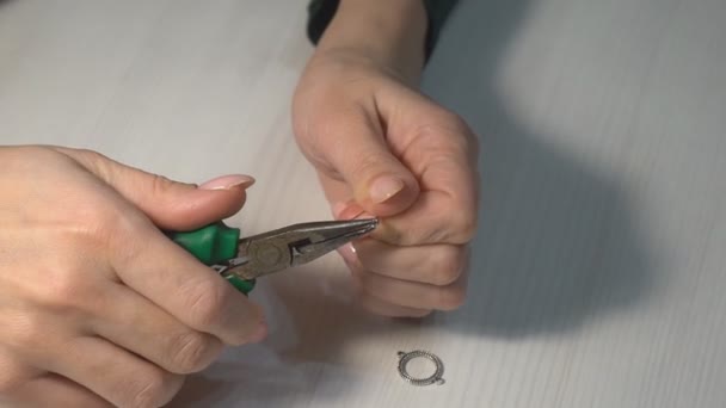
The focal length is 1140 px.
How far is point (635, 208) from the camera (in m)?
0.49
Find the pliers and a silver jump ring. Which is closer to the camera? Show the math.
Pliers: at (268, 247), depth ≈ 39.2 cm
Silver jump ring: at (426, 379), depth ≈ 43.2 cm
Comparison: 39.2 < 43.2
Closer: pliers
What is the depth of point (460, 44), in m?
0.57
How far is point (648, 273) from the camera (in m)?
0.47
